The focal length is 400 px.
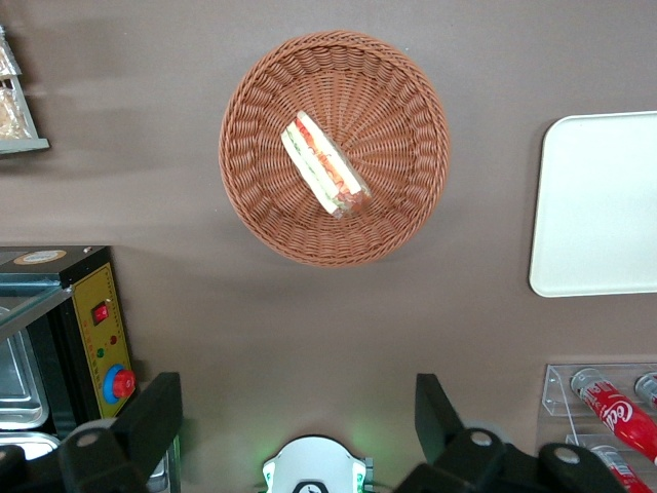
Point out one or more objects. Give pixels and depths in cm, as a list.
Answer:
- sandwich (325, 165): 46.6 cm
- basket (411, 200): 54.4 cm

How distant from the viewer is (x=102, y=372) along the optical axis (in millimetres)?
579

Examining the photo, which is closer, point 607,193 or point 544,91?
point 544,91

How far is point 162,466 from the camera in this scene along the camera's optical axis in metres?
0.662

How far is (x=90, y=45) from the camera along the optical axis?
520 mm

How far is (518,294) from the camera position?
0.620 m

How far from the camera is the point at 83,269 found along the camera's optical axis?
1.779 ft

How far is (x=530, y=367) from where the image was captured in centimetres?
66.1

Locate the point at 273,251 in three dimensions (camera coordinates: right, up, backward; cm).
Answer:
(-8.7, 0.1, -60.5)

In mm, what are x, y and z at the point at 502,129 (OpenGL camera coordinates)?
(235, 167, -543)

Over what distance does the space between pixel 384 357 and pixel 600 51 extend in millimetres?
527

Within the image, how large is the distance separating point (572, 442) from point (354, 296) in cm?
48.3

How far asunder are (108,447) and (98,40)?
58.5 cm

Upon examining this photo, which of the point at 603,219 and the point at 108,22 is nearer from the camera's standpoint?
the point at 108,22

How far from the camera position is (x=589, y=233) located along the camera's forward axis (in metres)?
0.587

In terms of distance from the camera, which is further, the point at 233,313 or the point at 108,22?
the point at 233,313

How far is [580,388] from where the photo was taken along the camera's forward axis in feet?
2.130

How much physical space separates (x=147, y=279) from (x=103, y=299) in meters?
0.067
